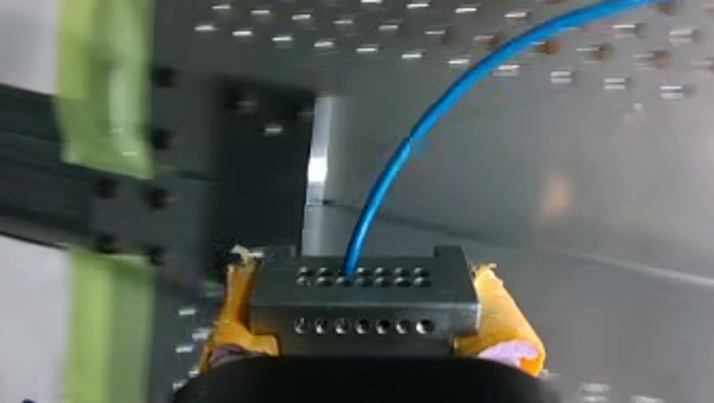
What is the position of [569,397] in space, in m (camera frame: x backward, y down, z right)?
(-0.266, 0.082, 0.089)

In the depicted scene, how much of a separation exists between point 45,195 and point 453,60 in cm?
23.3

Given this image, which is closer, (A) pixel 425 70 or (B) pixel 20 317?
(A) pixel 425 70

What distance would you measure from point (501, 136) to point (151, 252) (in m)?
0.183

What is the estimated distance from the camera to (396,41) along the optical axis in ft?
0.879

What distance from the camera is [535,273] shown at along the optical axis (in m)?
0.263

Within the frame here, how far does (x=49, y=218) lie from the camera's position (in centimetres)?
34.8

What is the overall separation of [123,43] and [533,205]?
0.678 ft

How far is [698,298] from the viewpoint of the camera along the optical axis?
245 millimetres

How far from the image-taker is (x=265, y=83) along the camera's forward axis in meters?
0.289

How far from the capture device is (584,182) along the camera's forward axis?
0.252 metres

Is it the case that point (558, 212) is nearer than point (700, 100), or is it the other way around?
point (700, 100)

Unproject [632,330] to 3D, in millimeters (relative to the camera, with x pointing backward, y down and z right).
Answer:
(-254, 51, 110)

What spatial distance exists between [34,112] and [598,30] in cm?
27.8

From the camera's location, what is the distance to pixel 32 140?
346 mm

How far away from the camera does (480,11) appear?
0.255 metres

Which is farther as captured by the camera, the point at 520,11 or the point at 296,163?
the point at 296,163

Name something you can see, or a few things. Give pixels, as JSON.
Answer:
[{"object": "blue cable", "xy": [493, 55]}, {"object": "grey connector block", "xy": [364, 300]}]
